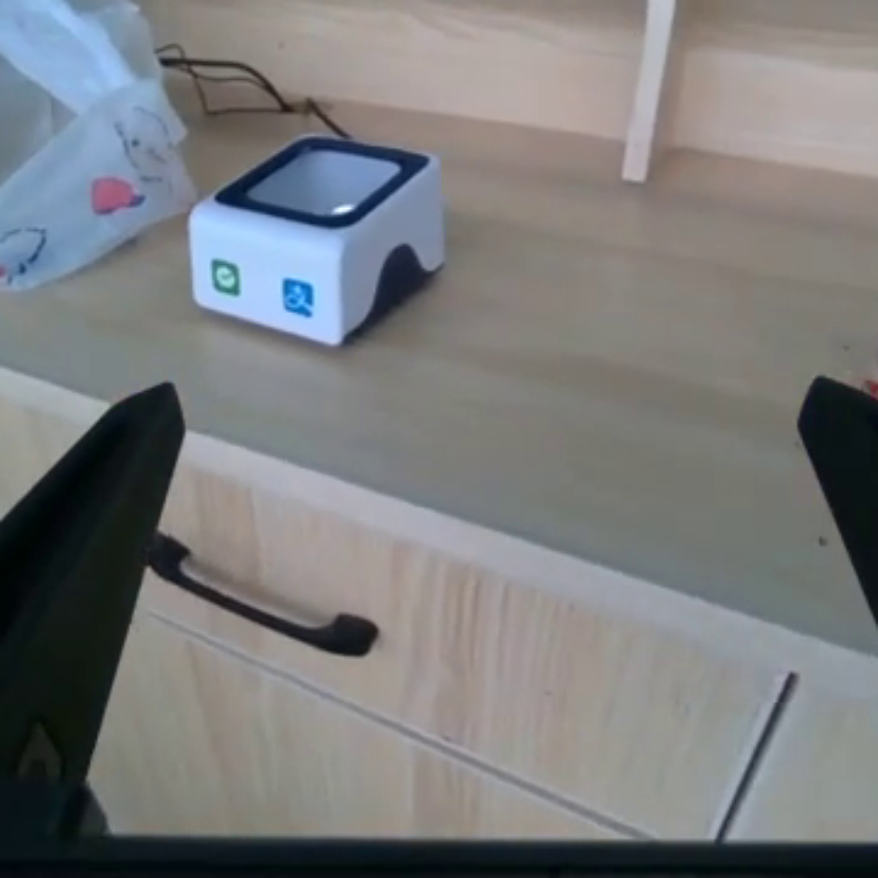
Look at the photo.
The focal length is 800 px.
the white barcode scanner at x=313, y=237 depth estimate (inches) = 14.6
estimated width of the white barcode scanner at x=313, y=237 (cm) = 13.6
